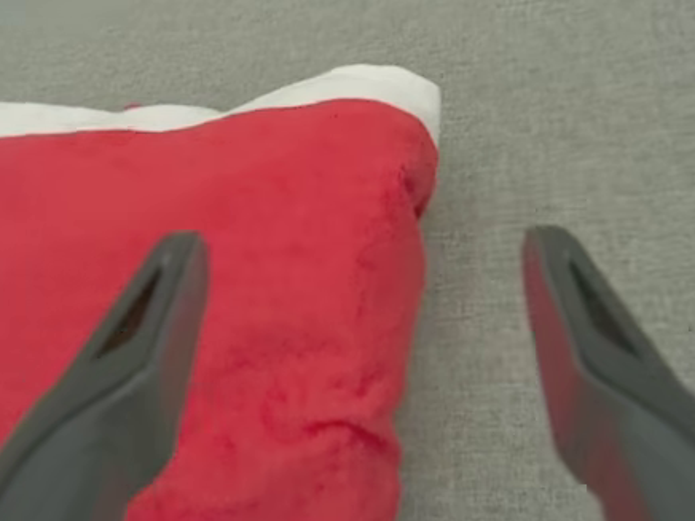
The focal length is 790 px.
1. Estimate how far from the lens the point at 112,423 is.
8 centimetres
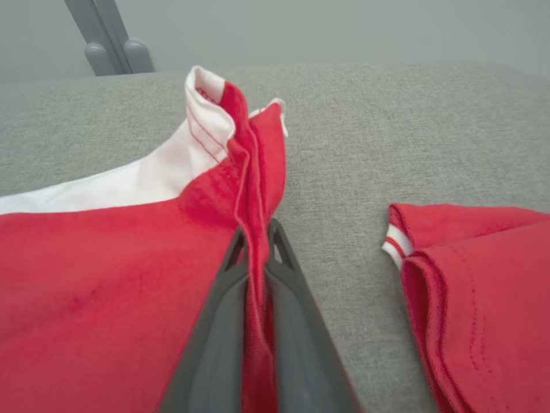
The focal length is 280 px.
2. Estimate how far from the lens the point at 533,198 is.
19 centimetres
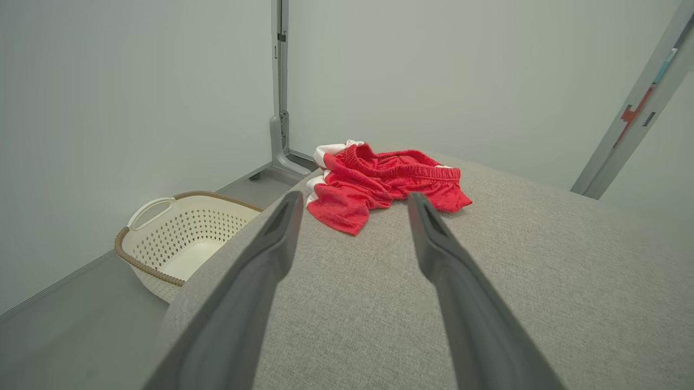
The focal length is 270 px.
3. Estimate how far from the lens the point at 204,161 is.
72 centimetres
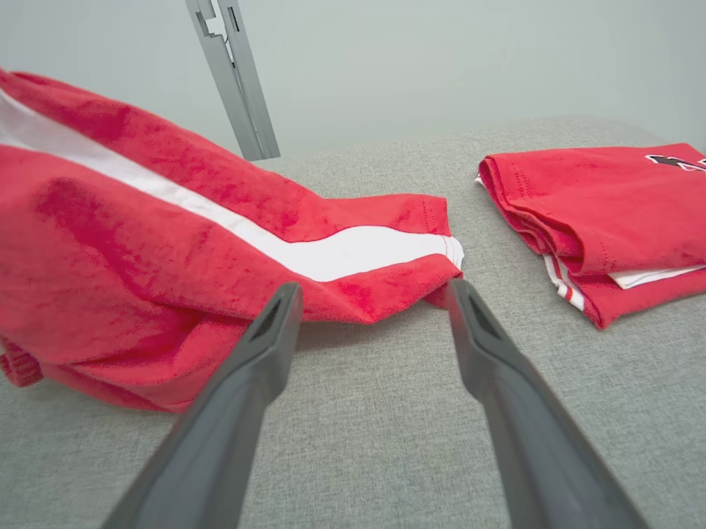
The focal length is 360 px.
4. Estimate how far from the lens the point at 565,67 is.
64 centimetres
